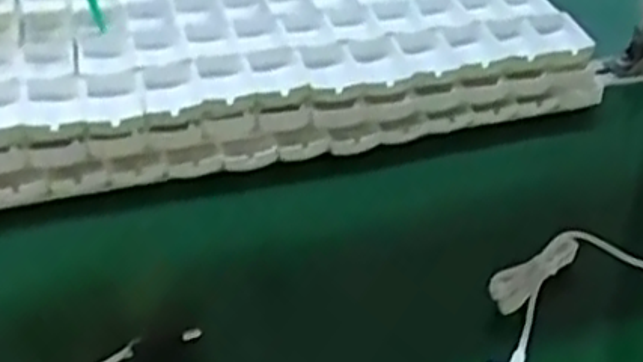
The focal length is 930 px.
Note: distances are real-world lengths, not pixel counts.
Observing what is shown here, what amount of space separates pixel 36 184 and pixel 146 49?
0.533 ft

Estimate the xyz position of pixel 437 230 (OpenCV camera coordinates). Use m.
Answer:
(0.089, 0.037, 0.704)

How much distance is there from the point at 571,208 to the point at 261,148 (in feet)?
0.94

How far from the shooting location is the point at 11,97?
666 millimetres

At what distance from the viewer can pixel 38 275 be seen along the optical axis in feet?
2.37

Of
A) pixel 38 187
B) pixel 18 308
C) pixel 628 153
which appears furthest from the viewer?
pixel 628 153

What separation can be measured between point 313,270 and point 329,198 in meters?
0.06

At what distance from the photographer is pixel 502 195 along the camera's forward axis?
74.5 cm

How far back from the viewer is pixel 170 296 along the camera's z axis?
0.76m

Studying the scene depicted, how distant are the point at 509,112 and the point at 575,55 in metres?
0.07

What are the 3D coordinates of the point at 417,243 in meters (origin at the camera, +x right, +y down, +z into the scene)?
(0.073, 0.047, 0.701)

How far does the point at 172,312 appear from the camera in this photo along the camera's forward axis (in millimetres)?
768

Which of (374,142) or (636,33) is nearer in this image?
(374,142)

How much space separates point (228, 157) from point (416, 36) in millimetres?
189

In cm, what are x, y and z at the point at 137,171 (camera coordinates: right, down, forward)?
(-13.0, -0.7, 67.4)

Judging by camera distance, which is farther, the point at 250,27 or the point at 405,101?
the point at 250,27

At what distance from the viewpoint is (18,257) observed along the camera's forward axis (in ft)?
2.33

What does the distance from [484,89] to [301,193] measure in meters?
0.16

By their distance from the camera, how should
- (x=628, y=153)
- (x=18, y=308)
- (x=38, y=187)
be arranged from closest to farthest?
(x=38, y=187)
(x=18, y=308)
(x=628, y=153)

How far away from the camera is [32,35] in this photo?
2.520 feet

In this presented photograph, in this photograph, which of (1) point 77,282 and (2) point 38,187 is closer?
(2) point 38,187

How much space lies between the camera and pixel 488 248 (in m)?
0.72

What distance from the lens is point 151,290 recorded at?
756 mm
